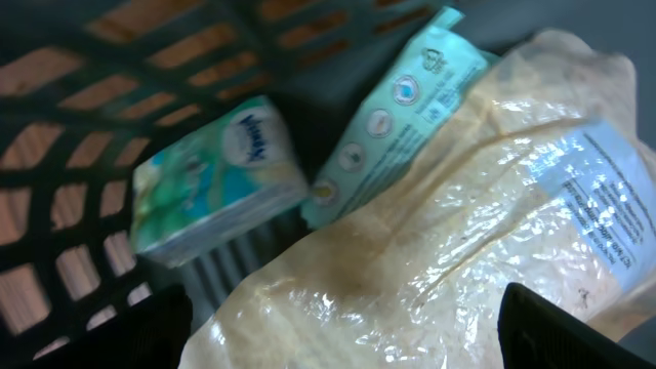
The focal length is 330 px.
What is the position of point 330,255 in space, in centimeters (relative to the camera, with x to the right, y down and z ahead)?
(0.0, 2.9, 13.9)

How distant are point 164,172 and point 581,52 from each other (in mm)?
188

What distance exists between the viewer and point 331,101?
0.545 feet

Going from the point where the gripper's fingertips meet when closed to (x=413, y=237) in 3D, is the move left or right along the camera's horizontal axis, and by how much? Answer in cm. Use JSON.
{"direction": "right", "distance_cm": 3.5}

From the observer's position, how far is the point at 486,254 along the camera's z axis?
0.439 ft

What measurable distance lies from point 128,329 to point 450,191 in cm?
11.6

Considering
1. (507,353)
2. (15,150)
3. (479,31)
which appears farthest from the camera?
(479,31)

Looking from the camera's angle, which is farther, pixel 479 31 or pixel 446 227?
pixel 479 31

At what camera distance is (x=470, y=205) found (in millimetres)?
134

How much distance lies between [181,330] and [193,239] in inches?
2.13

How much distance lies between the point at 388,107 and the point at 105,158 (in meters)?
0.121

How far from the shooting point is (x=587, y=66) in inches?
5.26

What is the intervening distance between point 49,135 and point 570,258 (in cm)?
19.6

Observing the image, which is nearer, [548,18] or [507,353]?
[507,353]

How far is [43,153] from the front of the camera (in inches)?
4.38

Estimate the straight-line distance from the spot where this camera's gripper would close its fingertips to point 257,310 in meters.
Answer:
0.054

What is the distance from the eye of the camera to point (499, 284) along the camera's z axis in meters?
0.136

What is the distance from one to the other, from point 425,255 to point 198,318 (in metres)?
0.136

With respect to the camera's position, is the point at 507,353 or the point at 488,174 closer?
the point at 507,353

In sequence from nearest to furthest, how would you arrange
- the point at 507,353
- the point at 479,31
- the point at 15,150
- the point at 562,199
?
1. the point at 507,353
2. the point at 15,150
3. the point at 562,199
4. the point at 479,31

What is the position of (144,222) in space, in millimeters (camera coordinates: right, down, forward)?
(-79, 16, 140)

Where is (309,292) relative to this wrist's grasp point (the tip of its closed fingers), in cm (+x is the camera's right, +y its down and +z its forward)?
(-0.7, 1.0, 4.1)

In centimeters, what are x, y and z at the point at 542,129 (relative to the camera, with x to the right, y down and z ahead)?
(8.4, -2.2, 13.1)

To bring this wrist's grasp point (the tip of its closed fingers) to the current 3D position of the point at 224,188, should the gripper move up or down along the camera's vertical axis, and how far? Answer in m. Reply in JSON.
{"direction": "up", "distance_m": 0.033}

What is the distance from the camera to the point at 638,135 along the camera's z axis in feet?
0.533

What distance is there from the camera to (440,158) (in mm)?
140

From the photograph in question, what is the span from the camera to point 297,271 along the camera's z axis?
138 mm
